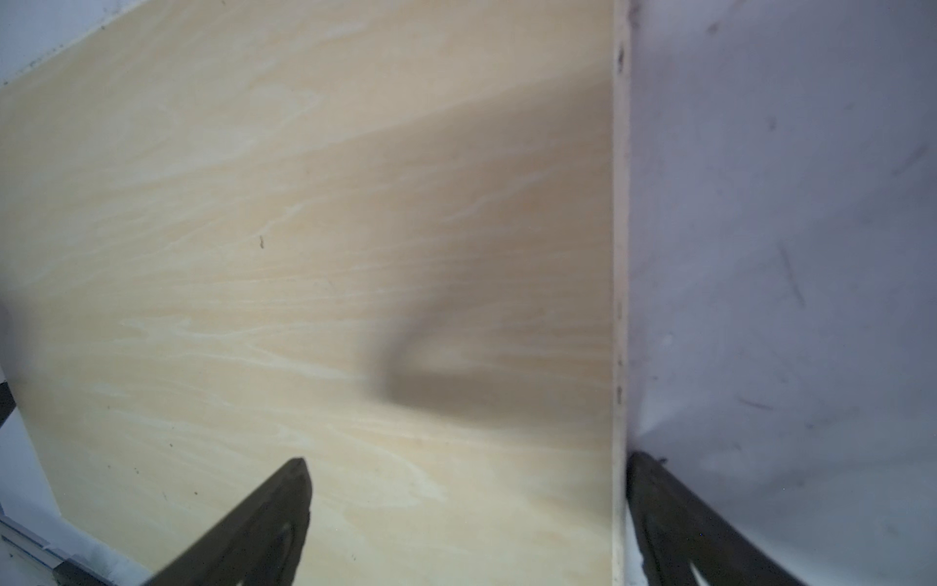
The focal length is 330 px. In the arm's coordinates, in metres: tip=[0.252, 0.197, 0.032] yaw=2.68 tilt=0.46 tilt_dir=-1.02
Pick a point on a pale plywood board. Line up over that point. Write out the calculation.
Pale plywood board: at (307, 192)
Where the gripper would land: (485, 435)
Error right in the image ≈ -0.064 m
Error up in the image ≈ 0.074 m
Image right, in the arm's axes = (cos(yaw), sin(yaw)) = (cos(2.68), sin(2.68)) = (-0.895, 0.445)
Image up, in the arm's axes = (-sin(yaw), cos(yaw)) = (-0.445, -0.895)
Move = error right × image right + error up × image up = -0.064 × (-0.895, 0.445) + 0.074 × (-0.445, -0.895) = (0.024, -0.095) m
New position = tip + move = (0.252, 0.197) + (0.024, -0.095) = (0.276, 0.102) m
Distance to move = √(0.024² + (-0.095)²) = 0.098 m
Lined up already (within 0.02 m)? 0.098 ≥ 0.02, so no
